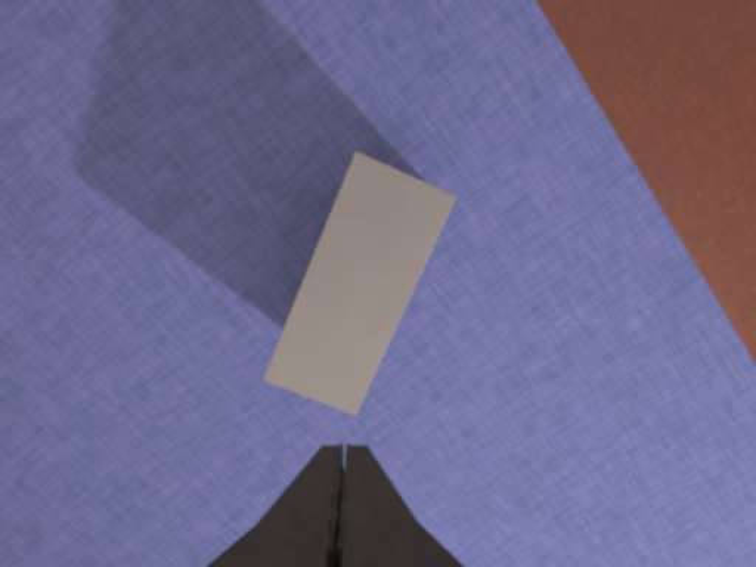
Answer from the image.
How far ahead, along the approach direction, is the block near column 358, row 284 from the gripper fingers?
Around 4.5 in forward.
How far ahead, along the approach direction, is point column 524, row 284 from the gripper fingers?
Around 7.2 in forward.
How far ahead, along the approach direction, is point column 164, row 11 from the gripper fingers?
Around 7.5 in forward.
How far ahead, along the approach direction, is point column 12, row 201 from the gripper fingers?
Around 7.3 in forward.
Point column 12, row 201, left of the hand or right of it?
Going by the photo, left.
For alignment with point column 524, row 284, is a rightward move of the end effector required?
Yes.
